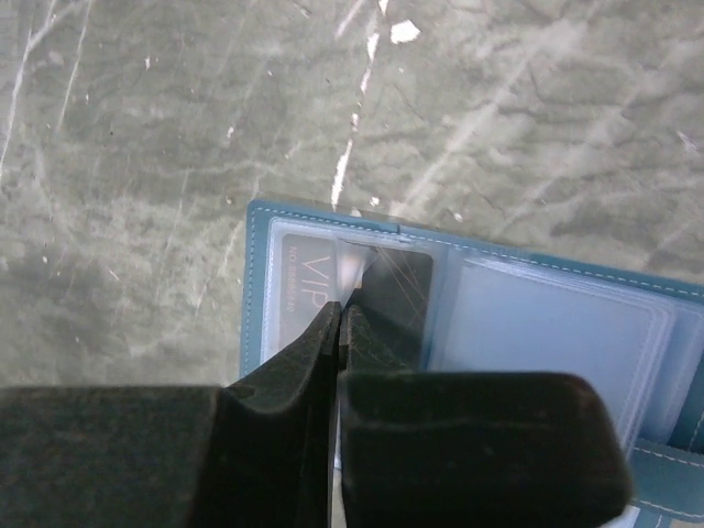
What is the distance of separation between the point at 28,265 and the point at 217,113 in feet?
0.489

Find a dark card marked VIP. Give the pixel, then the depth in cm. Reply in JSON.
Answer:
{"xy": [295, 288], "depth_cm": 16.7}

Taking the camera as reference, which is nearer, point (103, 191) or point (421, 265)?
point (421, 265)

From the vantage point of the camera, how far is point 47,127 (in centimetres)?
20.0

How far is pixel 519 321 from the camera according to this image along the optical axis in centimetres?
13.9

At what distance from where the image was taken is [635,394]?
0.430 feet

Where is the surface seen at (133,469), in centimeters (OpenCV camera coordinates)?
(-1.6, 1.4, 3.0)

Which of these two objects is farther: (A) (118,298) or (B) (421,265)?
(A) (118,298)

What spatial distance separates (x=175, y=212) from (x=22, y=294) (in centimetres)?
12.5

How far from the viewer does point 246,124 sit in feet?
0.530

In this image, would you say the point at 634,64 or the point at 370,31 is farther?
the point at 370,31

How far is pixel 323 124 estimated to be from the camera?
0.150m

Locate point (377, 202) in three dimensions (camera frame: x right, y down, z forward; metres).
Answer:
(0.006, -0.020, 0.150)

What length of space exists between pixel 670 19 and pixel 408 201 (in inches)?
3.32

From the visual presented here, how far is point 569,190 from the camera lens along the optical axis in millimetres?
127

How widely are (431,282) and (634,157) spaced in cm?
6.9

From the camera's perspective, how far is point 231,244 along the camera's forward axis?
6.93 inches

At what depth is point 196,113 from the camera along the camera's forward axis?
16.8 cm
